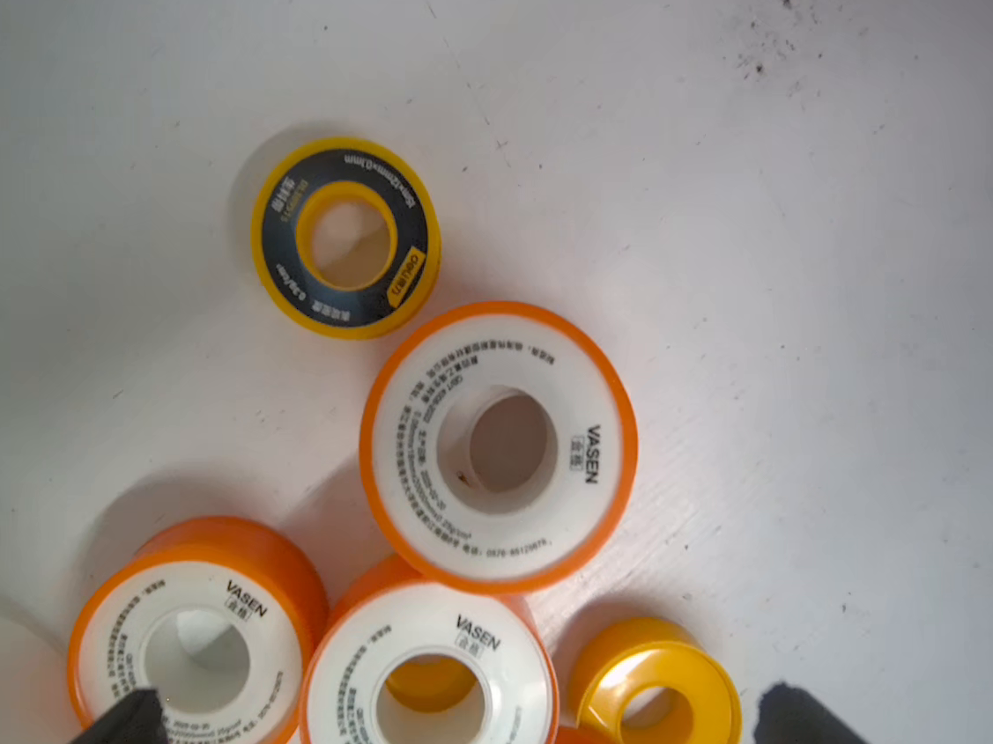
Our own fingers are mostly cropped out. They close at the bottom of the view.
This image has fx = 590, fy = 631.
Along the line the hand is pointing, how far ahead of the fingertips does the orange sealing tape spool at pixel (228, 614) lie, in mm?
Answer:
Approximately 67 mm.
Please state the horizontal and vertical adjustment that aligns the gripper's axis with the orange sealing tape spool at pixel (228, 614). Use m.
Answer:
It's 0.076 m left and 0.049 m down in the gripper's frame.
